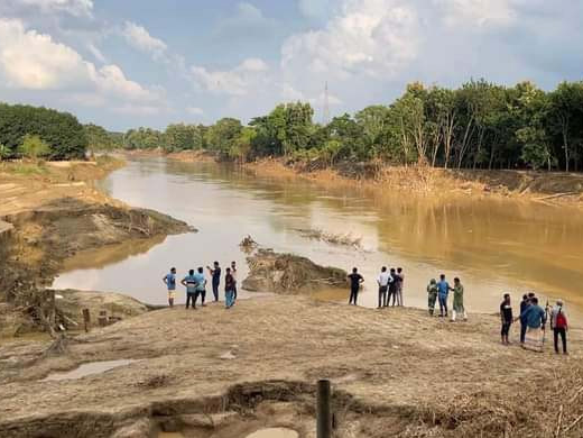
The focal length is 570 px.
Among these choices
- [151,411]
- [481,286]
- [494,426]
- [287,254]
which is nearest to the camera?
[494,426]

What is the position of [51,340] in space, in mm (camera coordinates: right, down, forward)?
(-6980, 3539, 16990)

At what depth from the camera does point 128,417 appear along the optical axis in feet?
35.4

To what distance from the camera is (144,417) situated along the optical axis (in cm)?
1091

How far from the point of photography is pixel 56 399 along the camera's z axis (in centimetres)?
1148

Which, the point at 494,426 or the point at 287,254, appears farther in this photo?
the point at 287,254

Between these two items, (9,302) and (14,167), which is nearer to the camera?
(9,302)

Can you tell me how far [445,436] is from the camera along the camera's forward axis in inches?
364

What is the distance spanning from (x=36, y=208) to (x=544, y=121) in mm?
55931

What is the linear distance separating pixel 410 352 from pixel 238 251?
73.7 ft

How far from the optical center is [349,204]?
2495 inches

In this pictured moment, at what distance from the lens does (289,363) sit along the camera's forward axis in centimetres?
1359

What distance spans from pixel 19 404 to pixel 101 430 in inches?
77.2

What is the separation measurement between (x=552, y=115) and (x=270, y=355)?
207ft

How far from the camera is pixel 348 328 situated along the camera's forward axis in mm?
17280

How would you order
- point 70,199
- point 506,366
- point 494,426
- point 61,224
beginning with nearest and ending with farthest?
point 494,426 → point 506,366 → point 61,224 → point 70,199

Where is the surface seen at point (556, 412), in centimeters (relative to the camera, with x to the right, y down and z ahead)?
(439, 321, 927)

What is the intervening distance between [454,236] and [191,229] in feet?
65.4

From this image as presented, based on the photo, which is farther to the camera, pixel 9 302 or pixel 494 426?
pixel 9 302

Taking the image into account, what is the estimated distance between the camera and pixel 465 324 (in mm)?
18213

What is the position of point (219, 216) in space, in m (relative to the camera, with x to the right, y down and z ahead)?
(-6.57, -0.25, 52.58)

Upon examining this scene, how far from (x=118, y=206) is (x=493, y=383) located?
40.6 metres

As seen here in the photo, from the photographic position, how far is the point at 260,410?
38.0 feet
